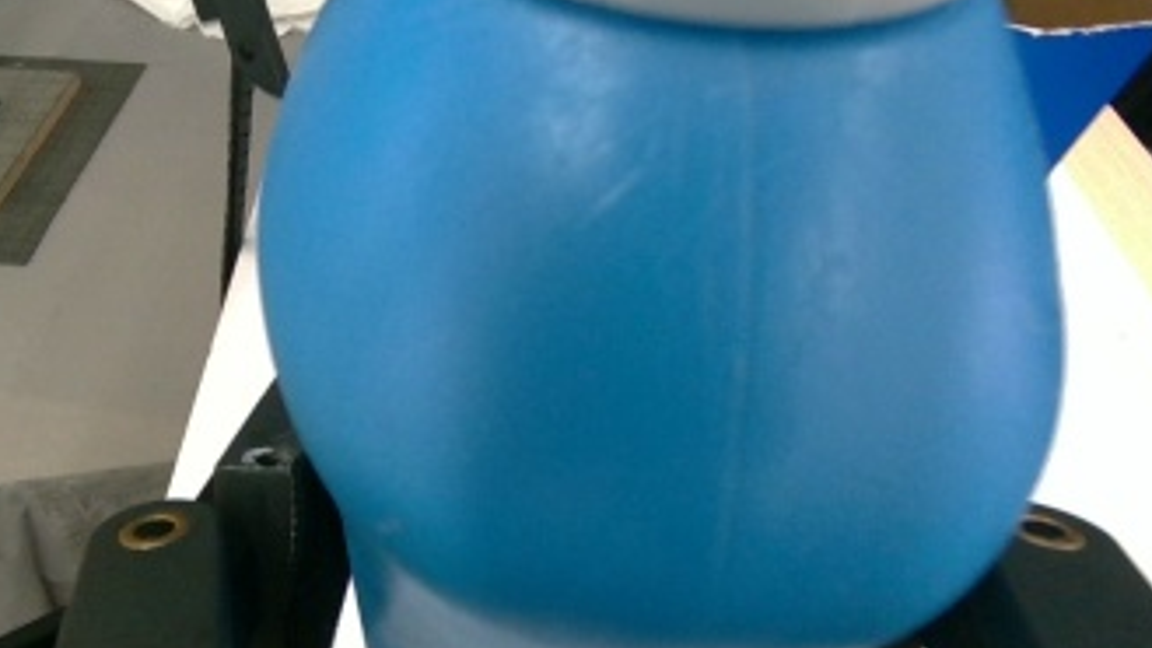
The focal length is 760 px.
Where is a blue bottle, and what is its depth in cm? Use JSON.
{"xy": [663, 306], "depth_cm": 4.6}
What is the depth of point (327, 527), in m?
0.08
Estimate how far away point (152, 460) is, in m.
1.07
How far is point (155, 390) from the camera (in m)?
1.14
